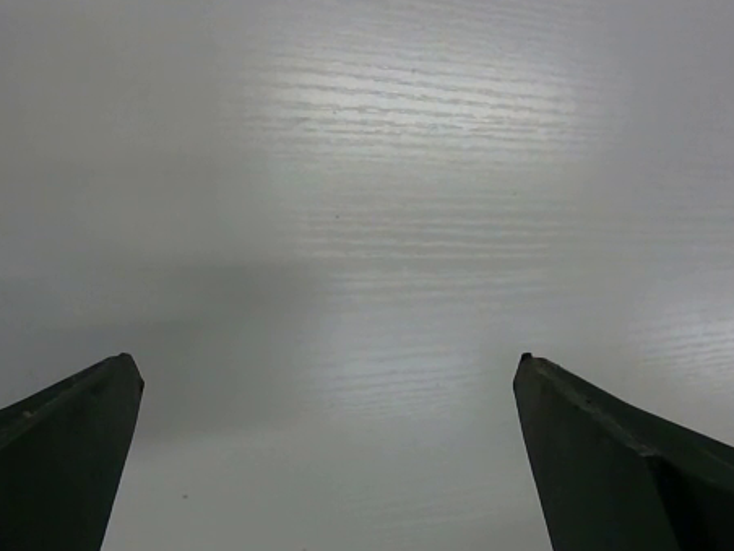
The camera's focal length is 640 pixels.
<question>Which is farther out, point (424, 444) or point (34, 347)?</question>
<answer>Point (424, 444)</answer>
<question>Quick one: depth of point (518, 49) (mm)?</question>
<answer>229 millimetres</answer>
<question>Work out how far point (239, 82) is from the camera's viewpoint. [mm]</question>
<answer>204 millimetres</answer>
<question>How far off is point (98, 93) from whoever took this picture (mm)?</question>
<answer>192 millimetres</answer>
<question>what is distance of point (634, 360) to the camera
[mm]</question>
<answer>283 millimetres</answer>
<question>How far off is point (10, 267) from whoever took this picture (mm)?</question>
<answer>197 millimetres</answer>
